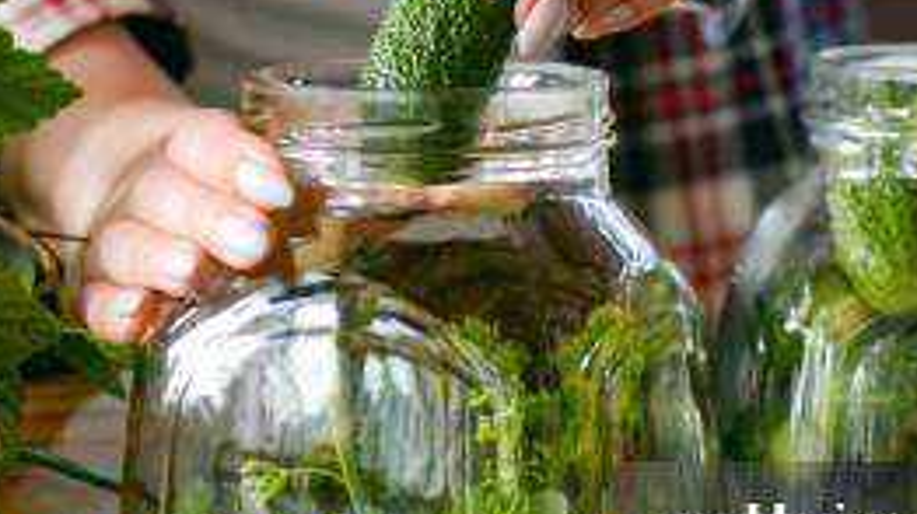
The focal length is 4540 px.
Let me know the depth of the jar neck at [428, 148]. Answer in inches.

The jar neck at [428, 148] sits 51.5in from the camera.

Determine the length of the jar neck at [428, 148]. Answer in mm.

The estimate for the length of the jar neck at [428, 148] is 107mm.

